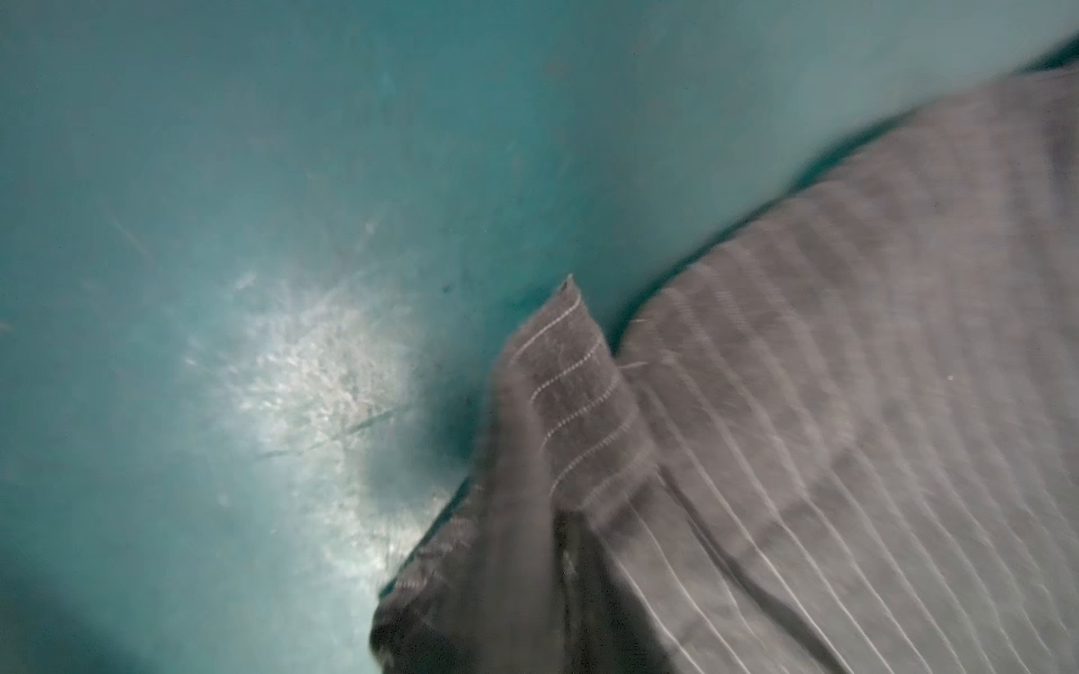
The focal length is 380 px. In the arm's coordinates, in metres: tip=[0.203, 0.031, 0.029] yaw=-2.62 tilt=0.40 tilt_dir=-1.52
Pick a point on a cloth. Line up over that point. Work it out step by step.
Cloth: pixel (788, 492)
Where the gripper would land: (519, 503)
Error right in the image ~ 0.081 m
Error up in the image ~ 0.001 m
Image right, in the arm's axes = (cos(yaw), sin(yaw)) = (cos(-2.62), sin(-2.62)) = (-0.867, -0.498)
Image up, in the arm's axes = (-sin(yaw), cos(yaw)) = (0.498, -0.867)
Move = error right * image right + error up * image up = 0.081 * (-0.867, -0.498) + 0.001 * (0.498, -0.867) = (-0.070, -0.041) m
Target = tip + move = (0.203, 0.031) + (-0.070, -0.041) = (0.133, -0.010) m
Distance to move = sqrt((-0.070)**2 + (-0.041)**2) = 0.081 m
Already lined up (within 0.02 m)? 0.081 >= 0.02, so no
